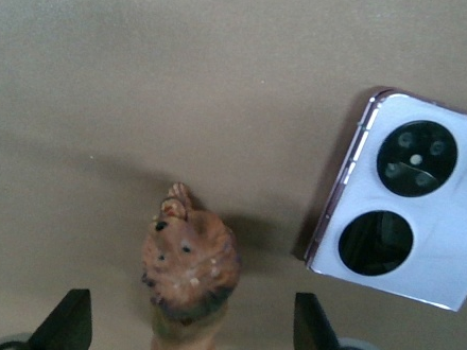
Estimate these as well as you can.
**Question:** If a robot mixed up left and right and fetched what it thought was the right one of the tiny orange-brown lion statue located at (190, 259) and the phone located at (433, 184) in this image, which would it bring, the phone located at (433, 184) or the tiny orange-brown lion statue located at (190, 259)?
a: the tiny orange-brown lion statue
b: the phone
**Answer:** a

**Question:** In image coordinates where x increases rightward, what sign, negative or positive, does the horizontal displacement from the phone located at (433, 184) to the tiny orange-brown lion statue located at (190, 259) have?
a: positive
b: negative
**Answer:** b

